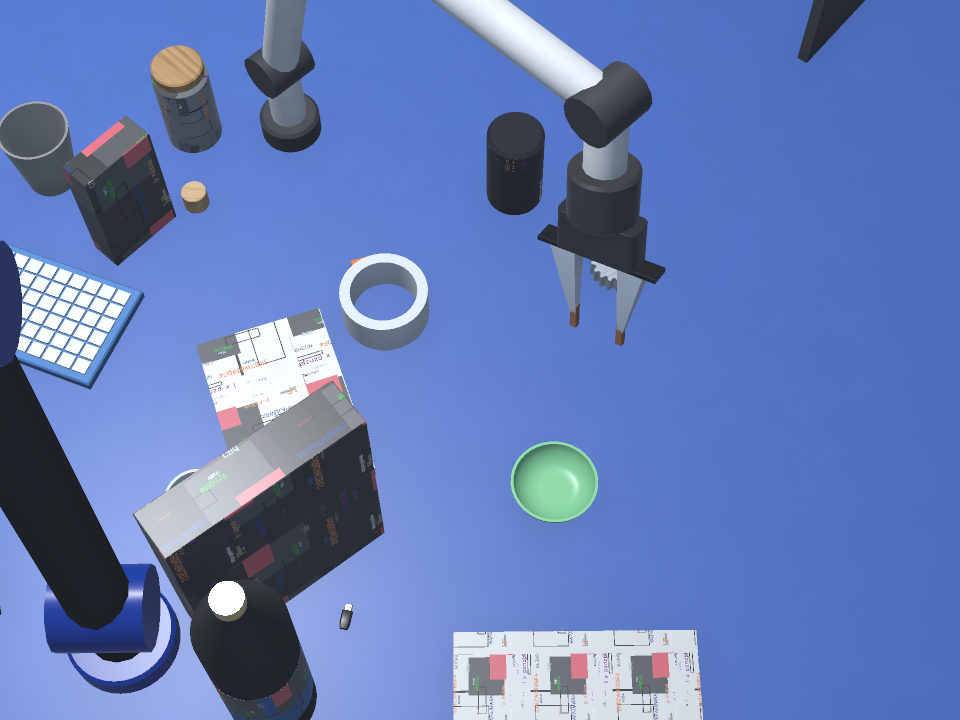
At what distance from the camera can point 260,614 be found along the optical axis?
50.69 inches

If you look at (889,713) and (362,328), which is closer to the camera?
(889,713)

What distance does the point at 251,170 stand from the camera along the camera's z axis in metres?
1.831

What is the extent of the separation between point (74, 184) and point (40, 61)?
343 millimetres

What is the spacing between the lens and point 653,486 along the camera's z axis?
5.364 feet

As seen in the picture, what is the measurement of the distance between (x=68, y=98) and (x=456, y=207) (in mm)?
512

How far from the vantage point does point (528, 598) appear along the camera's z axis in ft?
5.173

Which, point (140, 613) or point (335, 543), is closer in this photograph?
point (140, 613)

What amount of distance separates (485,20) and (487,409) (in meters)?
0.478

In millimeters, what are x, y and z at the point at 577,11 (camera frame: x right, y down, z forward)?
(125, -448, 1944)

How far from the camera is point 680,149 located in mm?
1842

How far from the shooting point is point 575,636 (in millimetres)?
1527

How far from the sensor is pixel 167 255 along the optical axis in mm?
1775

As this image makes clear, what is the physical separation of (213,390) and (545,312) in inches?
15.20

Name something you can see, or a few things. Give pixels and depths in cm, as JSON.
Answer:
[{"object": "bottle", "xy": [253, 652], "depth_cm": 129.2}, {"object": "jar", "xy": [186, 99], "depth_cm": 174.5}]

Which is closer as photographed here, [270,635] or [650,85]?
[270,635]

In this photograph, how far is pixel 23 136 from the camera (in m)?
1.791

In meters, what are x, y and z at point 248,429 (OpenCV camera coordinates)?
(-0.252, 0.076, 1.646)
